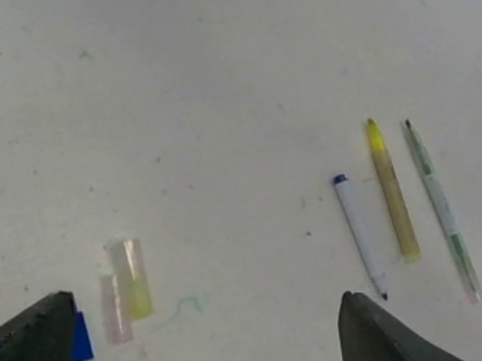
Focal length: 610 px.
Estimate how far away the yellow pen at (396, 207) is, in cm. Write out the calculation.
Real size ~ 10.6 cm
Edge pixels: (368, 118), (413, 261)
Size in the image = sqrt((413 - 368)**2 + (261 - 118)**2) = 150 px
Depth = focal length * real size / size in the image = 610 * 10.6 / 150 = 43.1 cm
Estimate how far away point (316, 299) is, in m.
0.372
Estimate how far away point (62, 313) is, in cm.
13.8
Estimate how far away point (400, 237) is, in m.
0.422
